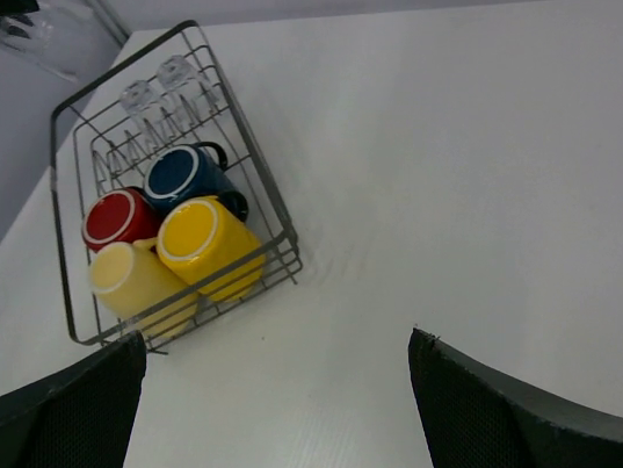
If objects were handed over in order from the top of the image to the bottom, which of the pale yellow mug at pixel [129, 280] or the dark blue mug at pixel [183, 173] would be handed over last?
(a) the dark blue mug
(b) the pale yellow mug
b
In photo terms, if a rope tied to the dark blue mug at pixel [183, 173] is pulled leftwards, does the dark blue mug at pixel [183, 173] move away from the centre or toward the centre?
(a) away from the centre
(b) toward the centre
a
